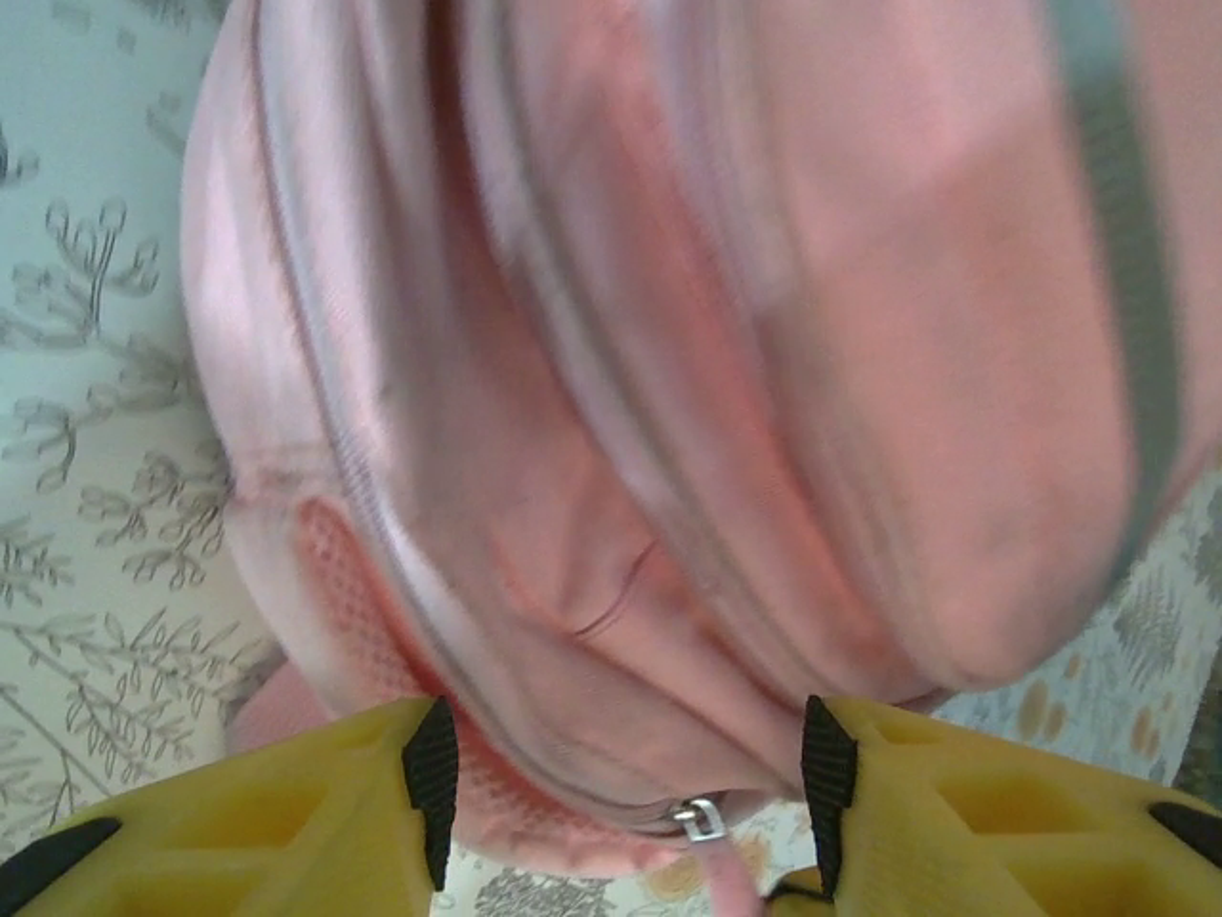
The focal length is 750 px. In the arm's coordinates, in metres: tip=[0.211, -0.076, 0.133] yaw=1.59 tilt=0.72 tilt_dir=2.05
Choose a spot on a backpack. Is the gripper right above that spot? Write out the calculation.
Backpack: at (690, 367)
Spot straight below the gripper: (474, 631)
Gap right in the image: about 0.032 m
Gap up in the image: about 0.044 m
Image right, in the arm's axes = (cos(yaw), sin(yaw)) = (cos(1.59), sin(1.59)) = (-0.019, 1.000)
Image up, in the arm's axes = (-sin(yaw), cos(yaw)) = (-1.000, -0.019)
Move = gap right * image right + gap up * image up = 0.032 * (-0.019, 1.000) + 0.044 * (-1.000, -0.019) = (-0.045, 0.031) m
Goal = tip + move = (0.211, -0.076) + (-0.045, 0.031) = (0.166, -0.045) m
Length of the move = sqrt((-0.045)^2 + 0.031^2) = 0.055 m
Lined up (within 0.02 m)? 0.055 >= 0.02, so no
